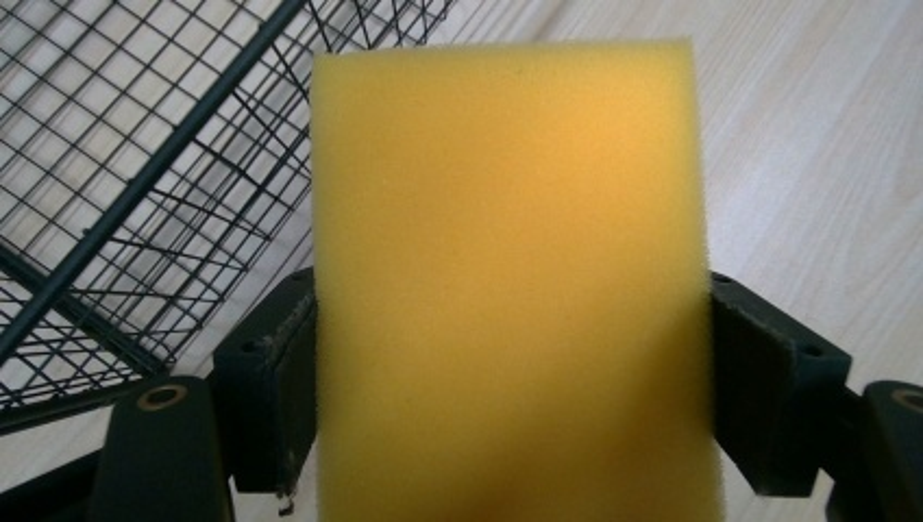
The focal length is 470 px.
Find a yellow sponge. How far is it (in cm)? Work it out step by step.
Pixel: (514, 390)
Edge pixels: (317, 289), (704, 280)
Span in the image = √((704 - 317)² + (289 - 280)²) = 387 px
Actual span ≈ 6.7 cm
Distance from the camera = focal length × actual span / span in the image = 470 × 6.7 / 387 = 8.1 cm
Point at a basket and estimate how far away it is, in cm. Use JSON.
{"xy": [155, 112], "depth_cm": 17.3}
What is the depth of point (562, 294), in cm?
8.0
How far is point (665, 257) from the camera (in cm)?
8.0
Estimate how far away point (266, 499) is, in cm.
16.2
